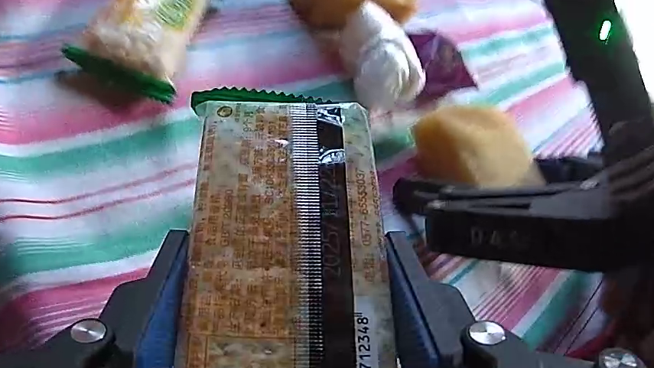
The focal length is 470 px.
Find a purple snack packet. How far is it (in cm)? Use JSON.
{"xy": [447, 70], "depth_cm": 29.2}
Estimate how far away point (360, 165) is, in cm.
12.1
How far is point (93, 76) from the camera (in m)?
0.22
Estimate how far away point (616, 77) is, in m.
0.14
